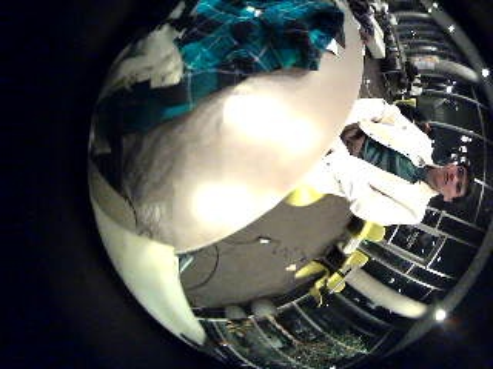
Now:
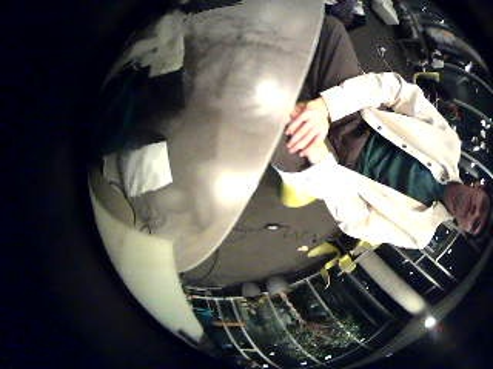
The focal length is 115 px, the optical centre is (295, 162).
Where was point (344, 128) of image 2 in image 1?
[347, 133]
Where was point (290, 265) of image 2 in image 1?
[277, 286]
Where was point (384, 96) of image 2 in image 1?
[373, 114]
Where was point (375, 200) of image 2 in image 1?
[376, 180]
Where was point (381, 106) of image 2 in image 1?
[371, 120]
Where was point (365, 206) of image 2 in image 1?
[370, 186]
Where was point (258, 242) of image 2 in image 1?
[246, 257]
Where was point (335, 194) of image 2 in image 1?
[350, 173]
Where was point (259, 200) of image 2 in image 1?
hidden
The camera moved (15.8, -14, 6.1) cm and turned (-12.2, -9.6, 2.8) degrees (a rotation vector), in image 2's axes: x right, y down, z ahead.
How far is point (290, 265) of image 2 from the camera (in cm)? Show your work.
In image 1: (277, 286)
Lens distortion: too large to triangulate
Depth ≈ 186.9 cm
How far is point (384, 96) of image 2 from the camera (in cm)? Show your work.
In image 1: (373, 114)
Lens distortion: too large to triangulate
Depth ≈ 25.8 cm
